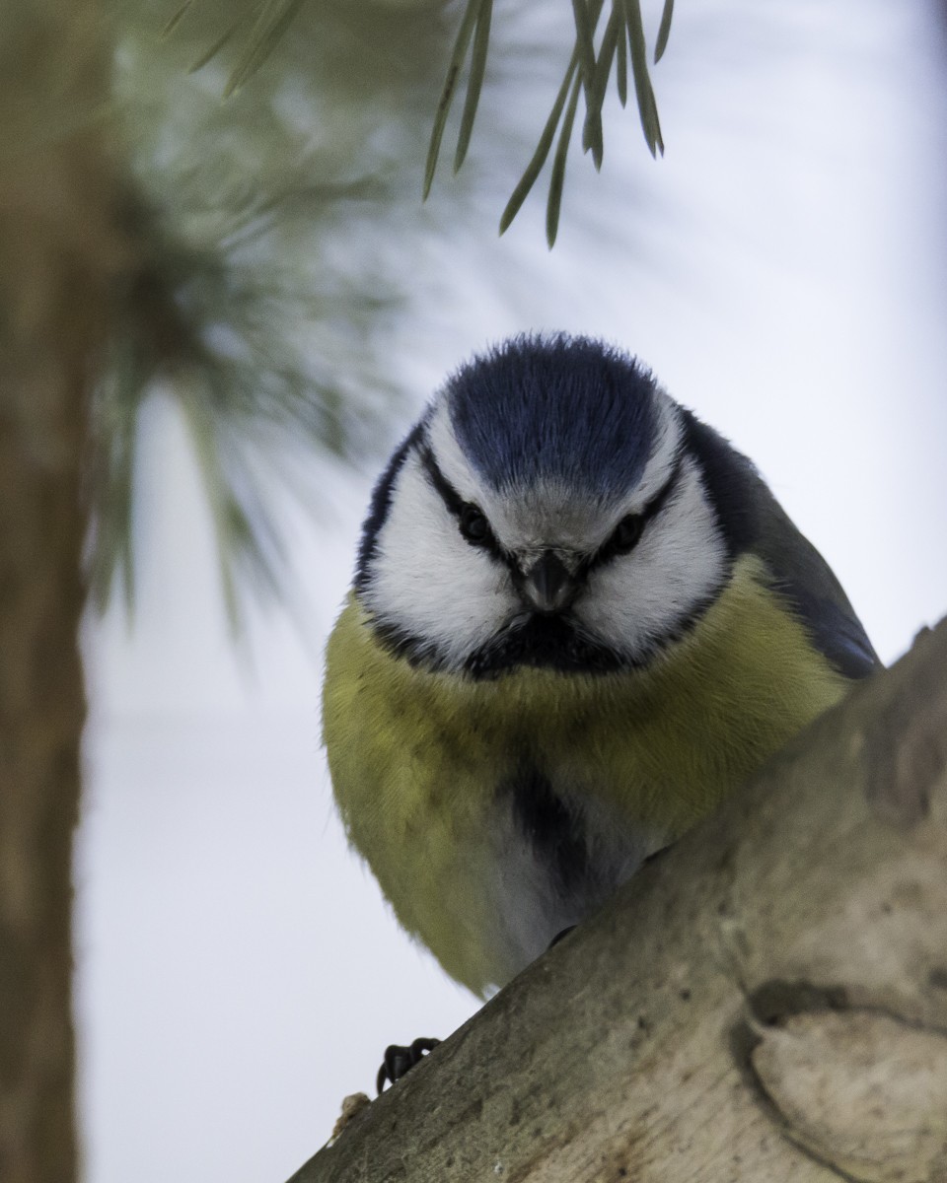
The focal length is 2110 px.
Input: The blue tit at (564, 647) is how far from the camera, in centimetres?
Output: Approximately 20.8 cm.
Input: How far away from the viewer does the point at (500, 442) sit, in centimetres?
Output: Approximately 21.1 cm.
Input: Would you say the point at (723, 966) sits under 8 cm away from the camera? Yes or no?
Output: No.
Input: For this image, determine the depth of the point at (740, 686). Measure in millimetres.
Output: Approximately 208 mm.
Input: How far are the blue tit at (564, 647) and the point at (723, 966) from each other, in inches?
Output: Approximately 2.1 in.
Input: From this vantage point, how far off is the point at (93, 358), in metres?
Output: Approximately 0.261 m.
